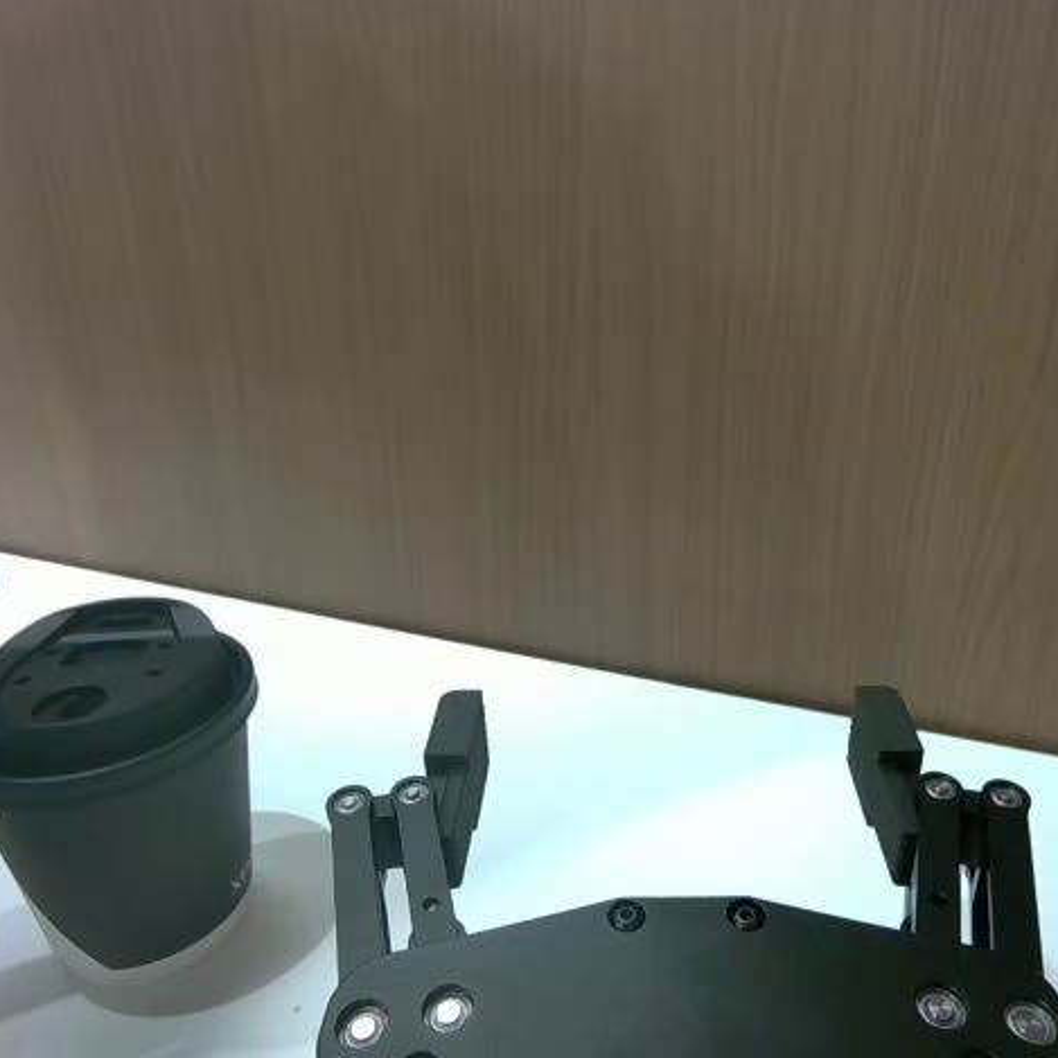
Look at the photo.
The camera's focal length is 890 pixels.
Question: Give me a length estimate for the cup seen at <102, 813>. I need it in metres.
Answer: 0.120 m.

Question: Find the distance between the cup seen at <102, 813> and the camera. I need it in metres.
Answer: 0.247 m.

